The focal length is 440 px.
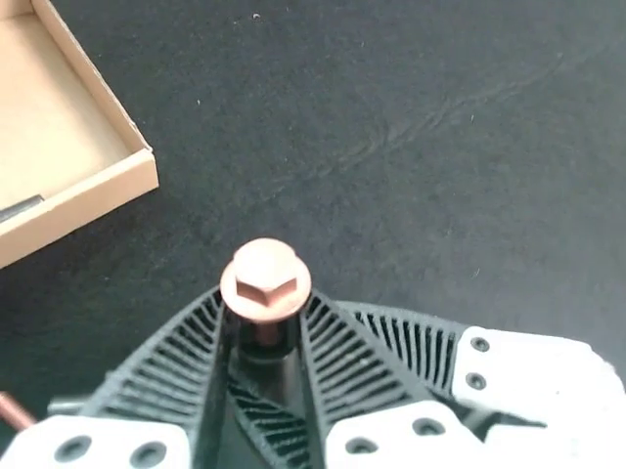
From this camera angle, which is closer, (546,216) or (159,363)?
(159,363)

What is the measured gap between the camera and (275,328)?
10.7 cm

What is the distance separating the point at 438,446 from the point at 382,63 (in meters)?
0.300

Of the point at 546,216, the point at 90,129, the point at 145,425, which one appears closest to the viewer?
the point at 145,425

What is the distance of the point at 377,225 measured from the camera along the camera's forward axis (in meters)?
0.285

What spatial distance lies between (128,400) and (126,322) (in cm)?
16.9

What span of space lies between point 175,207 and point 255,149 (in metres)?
0.063

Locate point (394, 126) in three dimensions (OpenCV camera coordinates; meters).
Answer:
(0.058, -0.075, 0.311)

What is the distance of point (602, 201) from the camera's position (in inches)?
13.16

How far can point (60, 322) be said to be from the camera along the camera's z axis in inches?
8.98

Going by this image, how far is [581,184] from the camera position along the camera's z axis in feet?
1.097

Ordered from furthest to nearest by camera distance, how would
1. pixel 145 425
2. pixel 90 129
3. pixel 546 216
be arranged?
1. pixel 546 216
2. pixel 90 129
3. pixel 145 425

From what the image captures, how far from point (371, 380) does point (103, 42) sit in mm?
280

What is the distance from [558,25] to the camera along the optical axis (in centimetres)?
38.0

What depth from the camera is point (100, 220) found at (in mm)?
247

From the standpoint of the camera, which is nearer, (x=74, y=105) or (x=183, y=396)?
(x=183, y=396)

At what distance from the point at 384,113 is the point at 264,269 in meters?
0.238

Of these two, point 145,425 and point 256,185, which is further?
point 256,185

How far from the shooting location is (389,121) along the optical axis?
0.311 m

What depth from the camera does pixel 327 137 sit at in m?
0.296

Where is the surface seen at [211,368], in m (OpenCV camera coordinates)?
(-0.021, 0.028, 0.091)

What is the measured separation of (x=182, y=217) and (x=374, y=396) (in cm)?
19.8

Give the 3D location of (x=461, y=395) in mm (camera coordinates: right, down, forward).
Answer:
(36, 39, 107)
